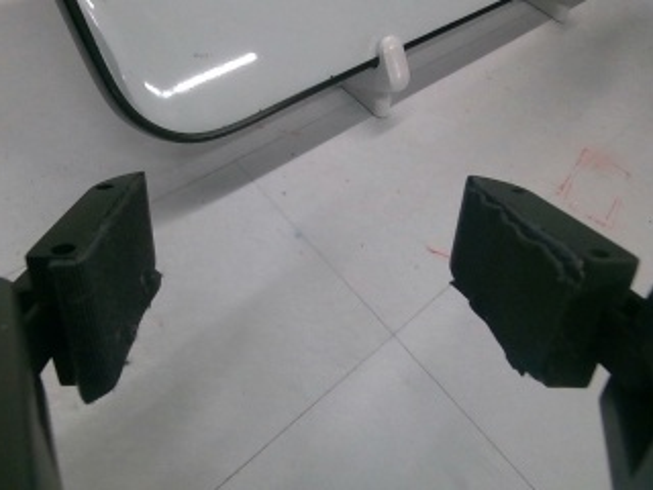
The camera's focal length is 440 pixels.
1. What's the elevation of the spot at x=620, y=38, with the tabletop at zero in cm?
It's 0.0 centimeters up.
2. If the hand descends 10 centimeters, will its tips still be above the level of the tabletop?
Nope.
